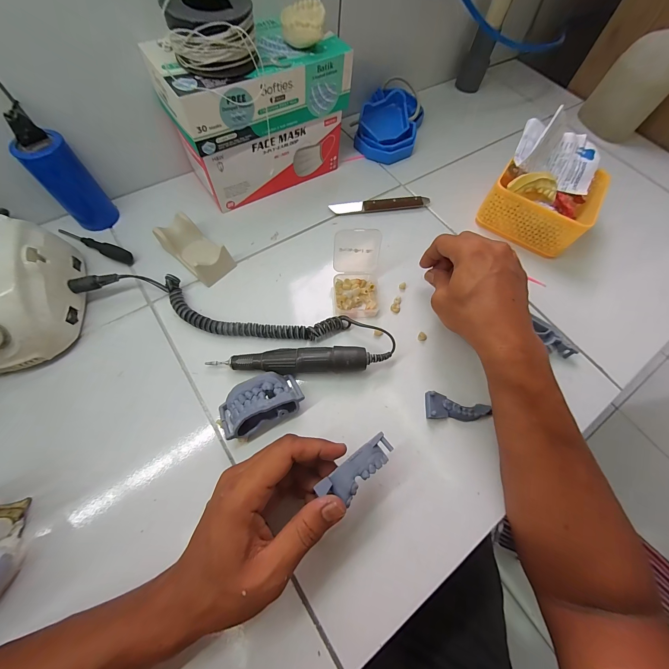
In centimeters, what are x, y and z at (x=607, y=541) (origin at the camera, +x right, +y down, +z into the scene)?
(21.7, 16.4, 22.7)

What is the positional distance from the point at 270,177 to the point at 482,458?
434 millimetres

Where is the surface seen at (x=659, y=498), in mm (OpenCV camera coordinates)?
(1229, 620, 1082)

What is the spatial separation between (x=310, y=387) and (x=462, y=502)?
0.614 ft

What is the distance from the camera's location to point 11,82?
27.8cm

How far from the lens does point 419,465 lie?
0.29 m

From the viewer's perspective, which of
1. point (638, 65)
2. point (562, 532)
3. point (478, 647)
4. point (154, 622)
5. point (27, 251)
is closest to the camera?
point (154, 622)

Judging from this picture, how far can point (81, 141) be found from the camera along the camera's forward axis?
34.6 cm

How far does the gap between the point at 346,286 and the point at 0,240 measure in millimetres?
345

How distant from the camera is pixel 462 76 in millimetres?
557

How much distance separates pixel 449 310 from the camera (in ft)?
0.92

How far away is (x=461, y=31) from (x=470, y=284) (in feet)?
1.86

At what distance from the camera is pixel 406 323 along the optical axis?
0.35 m

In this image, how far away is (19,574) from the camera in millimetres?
234

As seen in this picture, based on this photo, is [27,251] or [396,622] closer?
[396,622]

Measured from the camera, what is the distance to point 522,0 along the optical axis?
0.56 m

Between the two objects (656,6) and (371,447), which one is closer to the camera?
(371,447)

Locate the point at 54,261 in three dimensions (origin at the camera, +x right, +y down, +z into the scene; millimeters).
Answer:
(-297, -77, 303)

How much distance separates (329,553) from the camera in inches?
10.07

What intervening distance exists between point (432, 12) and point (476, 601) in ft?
3.16

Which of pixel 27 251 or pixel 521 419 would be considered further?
pixel 27 251

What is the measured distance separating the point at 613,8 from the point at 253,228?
740mm

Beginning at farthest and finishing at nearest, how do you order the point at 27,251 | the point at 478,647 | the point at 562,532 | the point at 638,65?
the point at 638,65 → the point at 478,647 → the point at 27,251 → the point at 562,532
